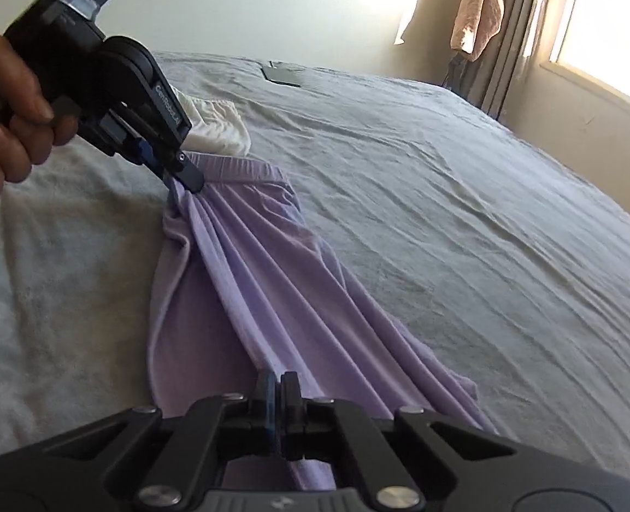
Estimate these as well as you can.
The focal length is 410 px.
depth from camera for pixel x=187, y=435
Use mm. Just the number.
71

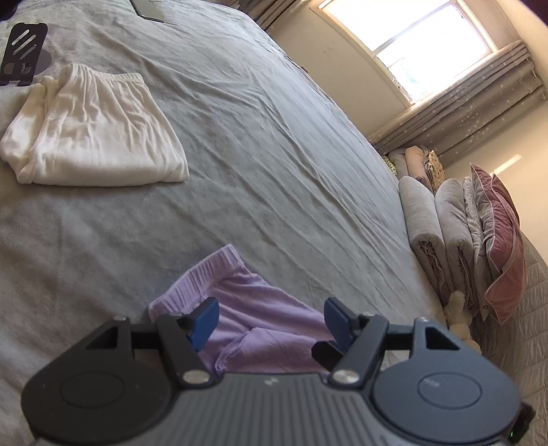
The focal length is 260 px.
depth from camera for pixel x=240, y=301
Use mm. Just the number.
228

